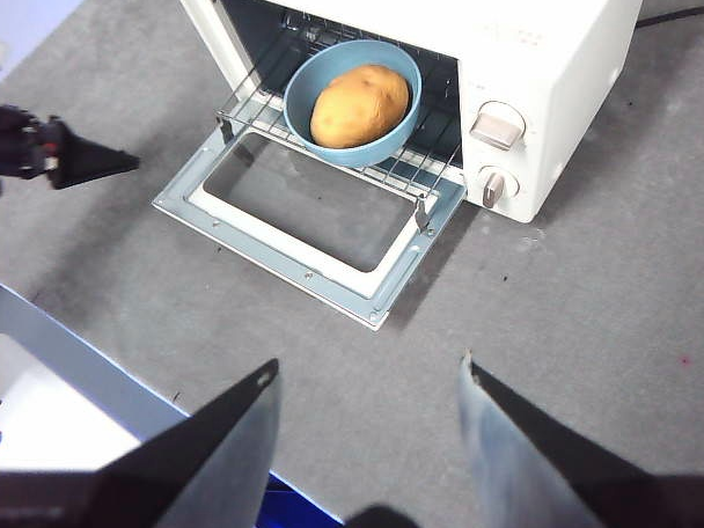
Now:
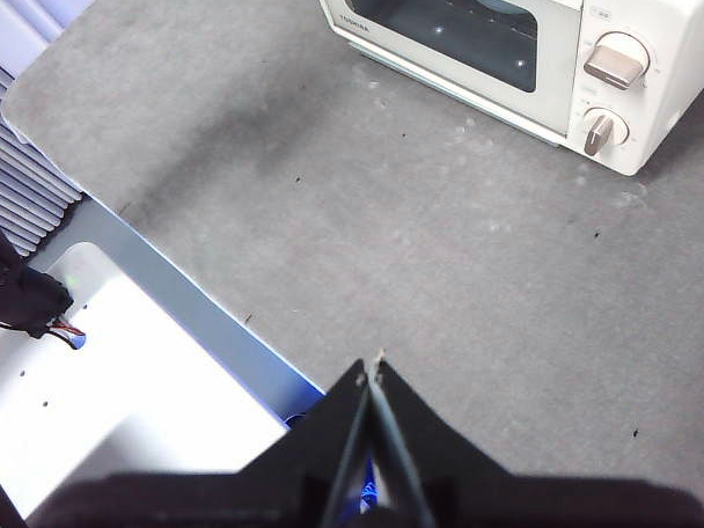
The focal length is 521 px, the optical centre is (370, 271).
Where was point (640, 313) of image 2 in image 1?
[553, 347]
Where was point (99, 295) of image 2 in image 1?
[14, 390]
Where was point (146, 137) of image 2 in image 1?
[58, 219]
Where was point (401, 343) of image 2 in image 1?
[335, 402]
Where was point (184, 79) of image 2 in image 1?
hidden
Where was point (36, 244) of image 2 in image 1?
out of view
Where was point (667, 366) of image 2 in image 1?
[582, 395]
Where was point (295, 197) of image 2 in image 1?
[218, 267]
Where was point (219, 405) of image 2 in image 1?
hidden
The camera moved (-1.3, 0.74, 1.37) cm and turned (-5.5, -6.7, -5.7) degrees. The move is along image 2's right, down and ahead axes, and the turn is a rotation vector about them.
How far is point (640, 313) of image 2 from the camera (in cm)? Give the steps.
Same point in image 1: (553, 347)
Lens distortion: small
With the camera's turn undone = (553, 347) rotated by (5.5, 6.7, 5.7) degrees = (616, 320)
Disparity in x = 616 − 640 = -24 px
Pixels from centre = 616 − 370 = 246 px
Depth = (focal length × move right − pixels from centre × move ahead) ÷ disparity = (521 × (-1.3) − 246 × 1.37) ÷ (-24) = (-677.3 − 337.02) ÷ (-24) = -1014.32 ÷ (-24) = 42.3 cm
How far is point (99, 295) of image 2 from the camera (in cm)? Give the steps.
Same point in image 1: (14, 390)
Lens distortion: small
With the camera's turn undone = (14, 390) rotated by (5.5, 6.7, 5.7) degrees = (94, 302)
Disparity in y = 302 − 295 = 7 px, too small to triangulate
Estimated depth ≈ 56.6 cm
